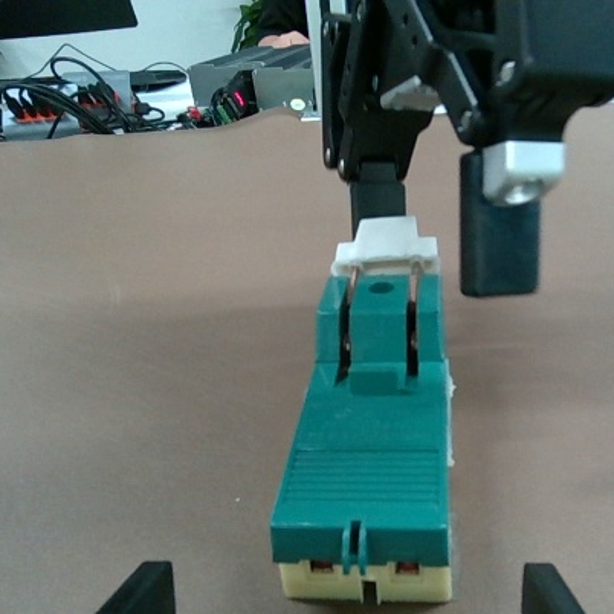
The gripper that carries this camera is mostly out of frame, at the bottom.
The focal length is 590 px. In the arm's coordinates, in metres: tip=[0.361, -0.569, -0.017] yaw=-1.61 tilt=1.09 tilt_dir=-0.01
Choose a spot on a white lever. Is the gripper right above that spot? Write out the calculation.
White lever: pixel (384, 248)
Where the gripper would land: (347, 597)
Offset right in the picture ≈ 0.014 m
Offset up in the picture ≈ 0.100 m
Picture right, in the arm's axes = (cos(yaw), sin(yaw)) = (cos(-1.61), sin(-1.61)) = (-0.039, -0.999)
Picture up, in the arm's axes = (-sin(yaw), cos(yaw)) = (0.999, -0.039)
Move = offset right · picture right + offset up · picture up = 0.014 · (-0.039, -0.999) + 0.100 · (0.999, -0.039) = (0.099, -0.018) m
New position = tip + move = (0.361, -0.569) + (0.099, -0.018) = (0.460, -0.587) m
Distance to move = √(0.099² + (-0.018)²) = 0.101 m
Lined up (within 0.02 m)? 0.101 ≥ 0.02, so no
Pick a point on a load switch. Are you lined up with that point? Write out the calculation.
Load switch: pixel (367, 443)
Where the gripper would land: (347, 597)
Offset right in the picture ≈ 0.008 m
Offset up in the picture ≈ 0.020 m
Picture right, in the arm's axes = (cos(yaw), sin(yaw)) = (cos(-1.61), sin(-1.61)) = (-0.039, -0.999)
Picture up, in the arm's axes = (-sin(yaw), cos(yaw)) = (0.999, -0.039)
Move = offset right · picture right + offset up · picture up = 0.008 · (-0.039, -0.999) + 0.020 · (0.999, -0.039) = (0.020, -0.009) m
New position = tip + move = (0.361, -0.569) + (0.020, -0.009) = (0.381, -0.578) m
Distance to move = √(0.020² + (-0.009)²) = 0.022 m
Lined up (within 0.02 m)? 0.022 ≥ 0.02, so no
